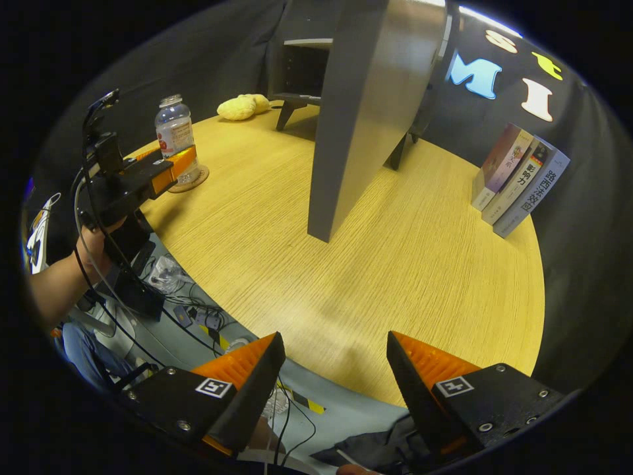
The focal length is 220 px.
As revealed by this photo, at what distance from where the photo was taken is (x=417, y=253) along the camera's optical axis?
0.26 m

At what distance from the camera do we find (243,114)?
20.17 inches

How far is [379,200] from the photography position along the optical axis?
328mm

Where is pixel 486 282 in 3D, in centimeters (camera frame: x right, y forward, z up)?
(24.8, 23.1, -7.4)

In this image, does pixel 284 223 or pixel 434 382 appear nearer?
pixel 434 382

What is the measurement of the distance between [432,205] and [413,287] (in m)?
0.20

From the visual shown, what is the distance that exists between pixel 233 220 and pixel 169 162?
5.50 inches

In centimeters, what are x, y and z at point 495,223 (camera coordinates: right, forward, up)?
(35.1, 30.6, 3.4)

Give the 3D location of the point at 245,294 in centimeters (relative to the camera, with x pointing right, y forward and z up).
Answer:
(-7.7, 21.0, -6.8)

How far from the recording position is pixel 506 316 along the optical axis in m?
0.19

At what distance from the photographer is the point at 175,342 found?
81.5 centimetres

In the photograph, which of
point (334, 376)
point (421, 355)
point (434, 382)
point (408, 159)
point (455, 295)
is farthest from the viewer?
point (408, 159)

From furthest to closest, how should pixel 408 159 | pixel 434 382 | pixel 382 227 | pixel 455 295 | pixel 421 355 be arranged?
pixel 408 159 > pixel 382 227 > pixel 455 295 > pixel 421 355 > pixel 434 382

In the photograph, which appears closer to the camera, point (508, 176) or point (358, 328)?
point (358, 328)

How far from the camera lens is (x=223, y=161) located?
37.9cm

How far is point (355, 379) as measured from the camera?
15.6 centimetres

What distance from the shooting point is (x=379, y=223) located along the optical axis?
292 millimetres

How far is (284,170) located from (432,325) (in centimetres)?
35.5

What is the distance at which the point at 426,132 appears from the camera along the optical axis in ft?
2.26

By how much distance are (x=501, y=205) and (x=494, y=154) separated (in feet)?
0.58

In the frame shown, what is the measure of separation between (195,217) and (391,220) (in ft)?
0.96

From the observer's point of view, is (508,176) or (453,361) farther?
(508,176)

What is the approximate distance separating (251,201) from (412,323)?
0.28m
